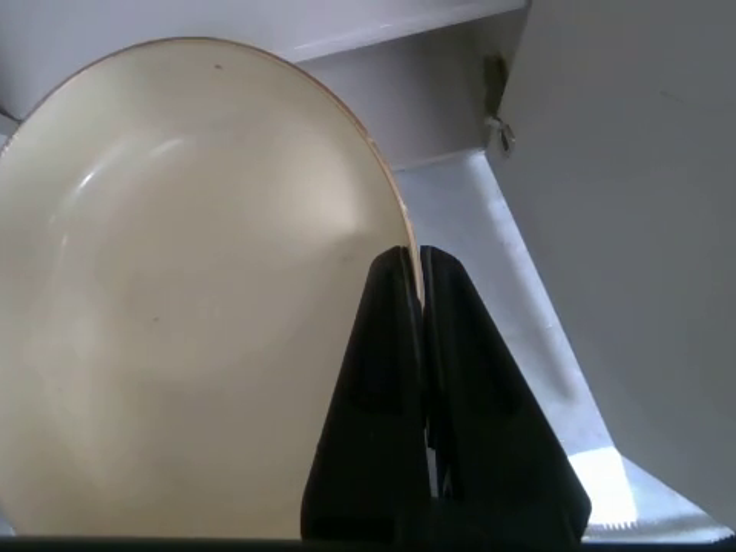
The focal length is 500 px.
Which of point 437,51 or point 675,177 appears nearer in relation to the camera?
point 675,177

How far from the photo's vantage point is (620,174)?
319mm

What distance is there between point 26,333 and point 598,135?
0.331 meters

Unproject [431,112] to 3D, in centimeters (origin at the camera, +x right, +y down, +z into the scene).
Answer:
(7.9, -20.3, 62.0)

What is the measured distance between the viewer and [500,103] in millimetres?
490

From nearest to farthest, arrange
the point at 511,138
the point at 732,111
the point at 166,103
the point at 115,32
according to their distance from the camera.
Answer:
the point at 166,103 → the point at 732,111 → the point at 115,32 → the point at 511,138

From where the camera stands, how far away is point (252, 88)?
0.142 metres

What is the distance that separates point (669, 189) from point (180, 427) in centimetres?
27.1

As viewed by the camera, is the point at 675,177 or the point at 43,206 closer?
the point at 43,206

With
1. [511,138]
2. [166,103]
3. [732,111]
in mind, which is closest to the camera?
[166,103]

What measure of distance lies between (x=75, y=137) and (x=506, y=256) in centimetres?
63.7

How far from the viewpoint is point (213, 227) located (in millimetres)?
163

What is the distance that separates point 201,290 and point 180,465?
0.183ft

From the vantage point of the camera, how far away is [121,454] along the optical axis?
16.2 centimetres

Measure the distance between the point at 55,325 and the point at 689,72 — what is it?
0.279 meters

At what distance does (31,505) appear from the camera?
0.147m

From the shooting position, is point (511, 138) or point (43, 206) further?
point (511, 138)

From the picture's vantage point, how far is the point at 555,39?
333 millimetres

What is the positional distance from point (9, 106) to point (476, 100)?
46.5 cm

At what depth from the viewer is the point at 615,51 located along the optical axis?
273 millimetres

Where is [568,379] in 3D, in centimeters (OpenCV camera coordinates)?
(29.0, 15.0, 71.8)

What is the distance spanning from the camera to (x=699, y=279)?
279 mm

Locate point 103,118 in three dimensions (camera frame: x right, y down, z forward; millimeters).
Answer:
(-82, -49, 157)
